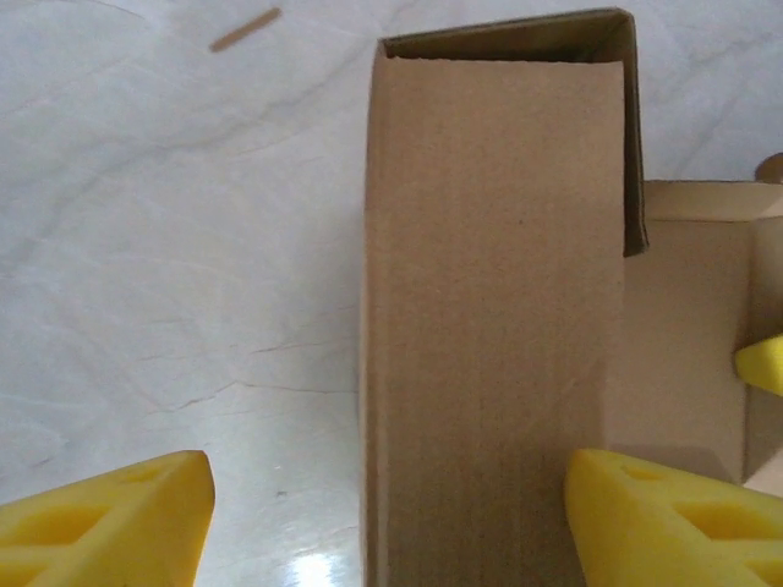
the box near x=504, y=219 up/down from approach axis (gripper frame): 44 millimetres up.
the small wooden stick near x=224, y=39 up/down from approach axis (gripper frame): 83 millimetres up.
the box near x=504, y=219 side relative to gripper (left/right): Right.
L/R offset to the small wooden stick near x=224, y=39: 79 millimetres left.
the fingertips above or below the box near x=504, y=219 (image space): Below.
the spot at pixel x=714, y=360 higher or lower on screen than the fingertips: Higher.
